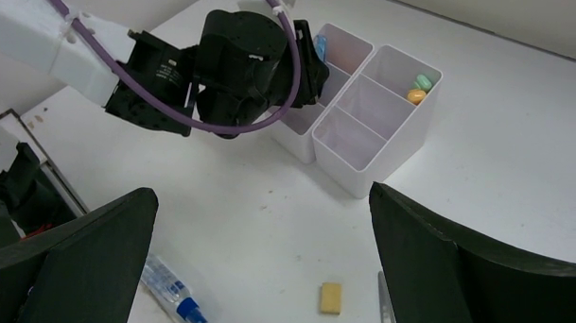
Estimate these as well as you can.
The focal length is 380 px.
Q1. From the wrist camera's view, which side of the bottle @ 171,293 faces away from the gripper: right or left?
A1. Left.

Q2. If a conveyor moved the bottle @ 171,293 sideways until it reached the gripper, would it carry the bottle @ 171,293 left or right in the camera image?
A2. Right.

